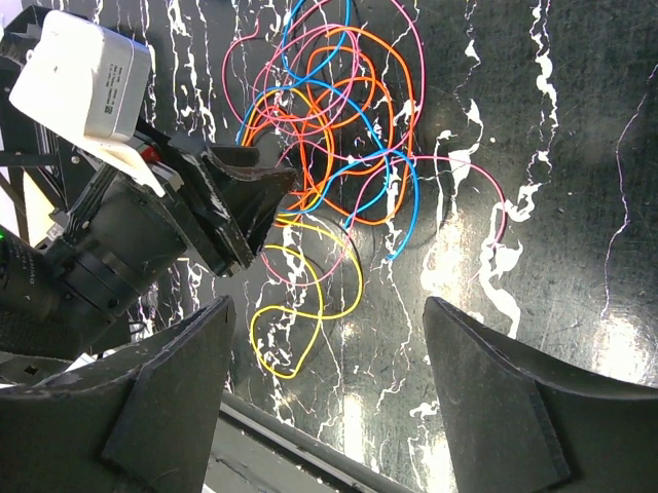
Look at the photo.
Query: What depth would a depth sensor at the camera report for the spot at (578, 210)?
Result: Maybe 20.7 cm.
Query: Depth ordering question: the spot at (568, 25) in front of the spot at (414, 158) relative to the camera? Write 1 for yes and 0 for no.
Result: 1
Query: Estimate the distance from the camera to the spot at (384, 259).
Result: 28.8 cm.
Query: Give me the range from the camera to the spot at (198, 273).
Result: Somewhere near 44.2 cm.
Query: I'm wondering how far the spot at (568, 25) is from the spot at (414, 158).
Result: Around 10.3 cm.
